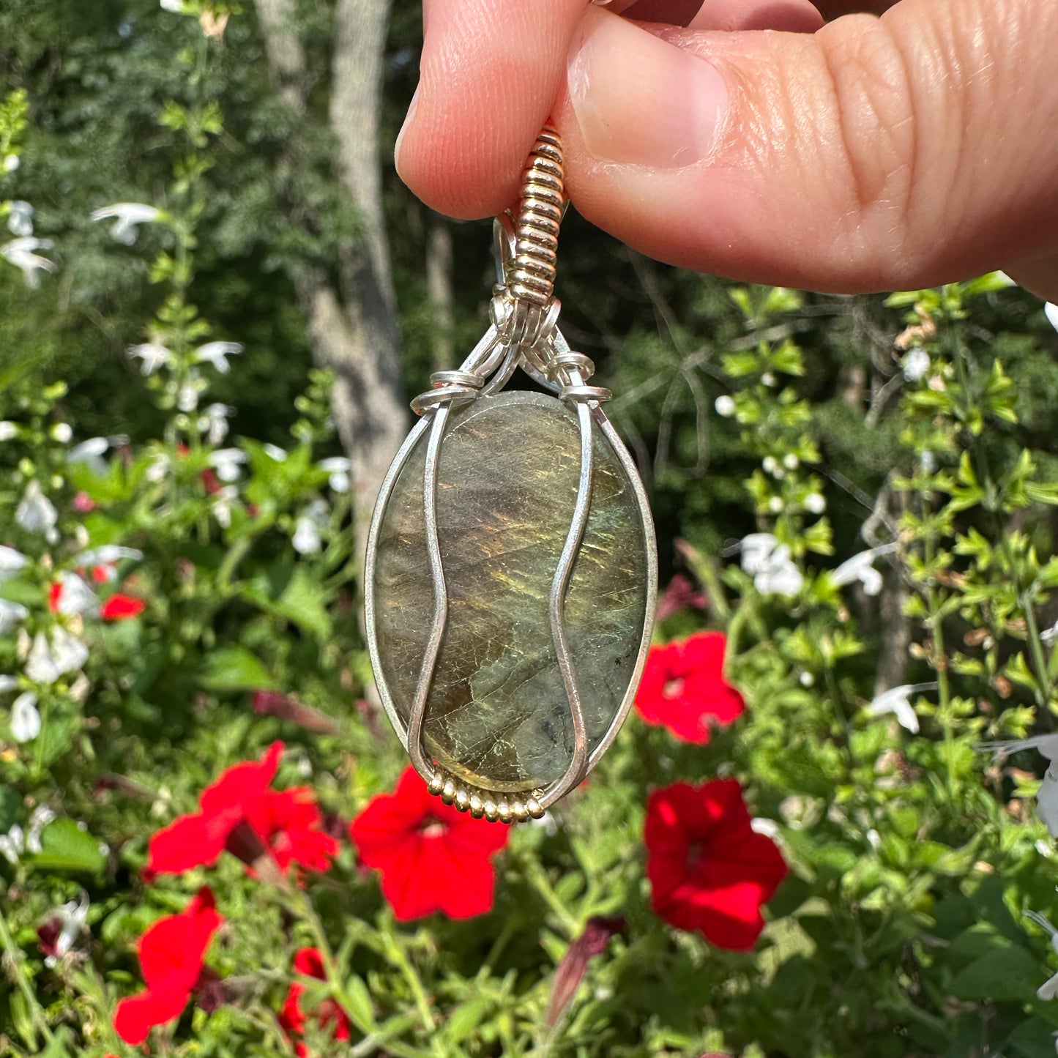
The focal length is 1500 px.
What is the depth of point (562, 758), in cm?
11.3
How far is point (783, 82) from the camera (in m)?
0.11
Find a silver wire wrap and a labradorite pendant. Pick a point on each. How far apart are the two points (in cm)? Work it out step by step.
Silver wire wrap: at (476, 380), depth ≈ 11.4 cm
Labradorite pendant: at (509, 566), depth ≈ 11.2 cm
Gap in the image plane ≈ 1.4 cm
Depth gap = 11.4 - 11.2 = 0.2 cm
Total distance = √(gap in the image plane² + depth gap²) = √(1.4² + 0.2²) = 1.4 cm
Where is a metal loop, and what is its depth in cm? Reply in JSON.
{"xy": [444, 397], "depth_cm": 11.4}
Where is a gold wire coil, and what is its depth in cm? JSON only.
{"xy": [539, 222], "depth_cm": 11.2}
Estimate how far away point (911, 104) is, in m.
0.11
